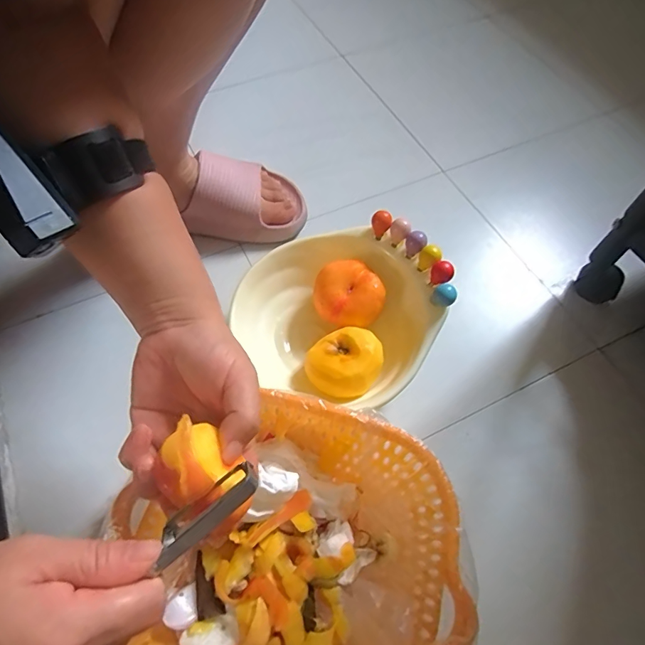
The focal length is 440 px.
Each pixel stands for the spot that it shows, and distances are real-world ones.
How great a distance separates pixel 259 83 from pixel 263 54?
0.199 ft

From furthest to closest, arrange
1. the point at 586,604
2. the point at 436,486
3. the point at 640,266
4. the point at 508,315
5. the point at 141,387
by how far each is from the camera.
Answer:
the point at 508,315
the point at 640,266
the point at 586,604
the point at 436,486
the point at 141,387

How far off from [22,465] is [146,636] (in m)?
0.20

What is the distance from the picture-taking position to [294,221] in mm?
535

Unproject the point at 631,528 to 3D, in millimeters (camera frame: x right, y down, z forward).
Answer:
(278, 186, 403)

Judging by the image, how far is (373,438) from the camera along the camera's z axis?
35.4cm

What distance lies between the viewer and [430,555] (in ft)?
1.05

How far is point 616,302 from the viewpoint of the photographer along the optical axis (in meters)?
0.50

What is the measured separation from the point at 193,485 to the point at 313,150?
60.0cm

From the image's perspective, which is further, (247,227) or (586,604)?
(247,227)

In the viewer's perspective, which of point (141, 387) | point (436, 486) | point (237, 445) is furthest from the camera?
point (436, 486)

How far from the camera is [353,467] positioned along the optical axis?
0.39 m

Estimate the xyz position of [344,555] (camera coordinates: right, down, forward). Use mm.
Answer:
(16, 176, 330)

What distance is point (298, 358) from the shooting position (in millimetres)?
440

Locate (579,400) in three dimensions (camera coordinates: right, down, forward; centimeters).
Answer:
(26.5, 8.1, 46.1)

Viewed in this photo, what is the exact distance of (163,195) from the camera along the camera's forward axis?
11.42 inches

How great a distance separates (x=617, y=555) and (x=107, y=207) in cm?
49.3

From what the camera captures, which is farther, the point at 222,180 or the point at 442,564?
the point at 222,180

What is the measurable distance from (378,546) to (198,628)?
0.480ft

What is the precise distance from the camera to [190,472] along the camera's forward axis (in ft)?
0.70

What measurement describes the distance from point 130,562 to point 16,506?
0.862 ft

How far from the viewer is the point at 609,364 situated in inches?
18.78

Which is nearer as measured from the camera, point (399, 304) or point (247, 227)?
point (399, 304)
